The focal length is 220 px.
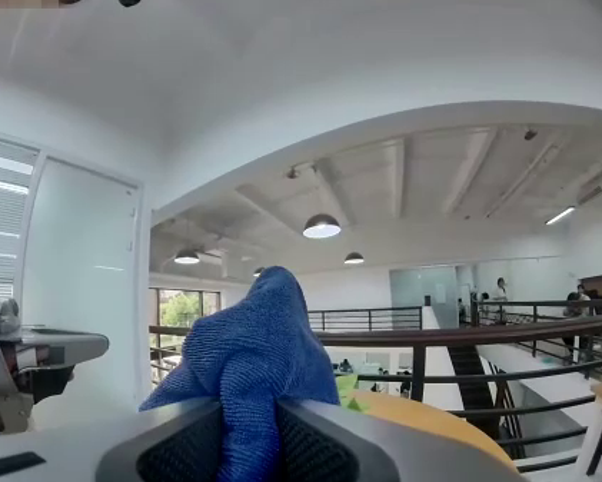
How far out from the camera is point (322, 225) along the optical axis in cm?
294.5

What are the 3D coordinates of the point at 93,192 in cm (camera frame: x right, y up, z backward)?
(-172.7, 53.1, -137.1)

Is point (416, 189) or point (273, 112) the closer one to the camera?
point (273, 112)

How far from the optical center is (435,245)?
19.415ft

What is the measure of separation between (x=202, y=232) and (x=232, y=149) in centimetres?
418.3

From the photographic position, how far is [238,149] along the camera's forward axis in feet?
5.400

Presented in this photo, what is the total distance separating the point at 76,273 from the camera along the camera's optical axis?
1110 millimetres

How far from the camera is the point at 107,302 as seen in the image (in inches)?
50.80

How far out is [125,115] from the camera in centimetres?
173.6

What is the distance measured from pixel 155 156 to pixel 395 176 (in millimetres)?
4212

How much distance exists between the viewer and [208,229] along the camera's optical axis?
5.136 metres

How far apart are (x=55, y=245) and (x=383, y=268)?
6795mm

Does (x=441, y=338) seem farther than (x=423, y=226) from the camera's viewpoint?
No

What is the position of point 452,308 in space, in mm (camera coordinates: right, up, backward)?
(4401, -1674, -5618)

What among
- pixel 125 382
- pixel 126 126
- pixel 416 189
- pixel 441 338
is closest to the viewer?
pixel 441 338

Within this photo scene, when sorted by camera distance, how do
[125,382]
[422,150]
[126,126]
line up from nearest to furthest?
1. [125,382]
2. [126,126]
3. [422,150]

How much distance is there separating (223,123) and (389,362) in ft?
23.184

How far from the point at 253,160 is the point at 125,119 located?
161.2cm

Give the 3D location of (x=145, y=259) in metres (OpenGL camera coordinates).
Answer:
(-1.434, -0.118, -1.685)

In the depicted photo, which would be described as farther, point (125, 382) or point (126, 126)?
point (126, 126)

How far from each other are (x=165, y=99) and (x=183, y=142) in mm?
856

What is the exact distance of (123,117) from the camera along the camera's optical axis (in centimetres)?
171.9

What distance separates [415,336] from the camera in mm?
953
